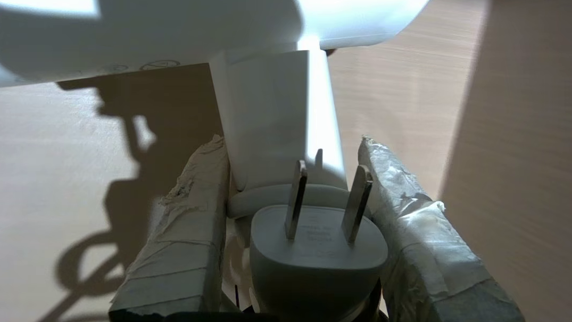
Prompt: How far apart are the spot at 403,133 and the spot at 560,218 in real space, point to point (inches)? Roughly is fine.
Response: 3 in.

Prompt: How far apart are the spot at 49,264 and the spot at 487,19 in real space, point to point (inches)? Roughly is fine.
Response: 10 in.

Prompt: How far apart are the spot at 59,210 and the spot at 453,66 in real space, point to point (inches)? Roughly is fine.
Response: 8 in.

Prompt: Say the depth of the spot at 49,264. In inches, please. Roughly is fine.
Response: 6 in.

Prompt: In this picture, how far from the camera is the spot at 403,133 (inches)? Roughly is fine.
Response: 8 in.

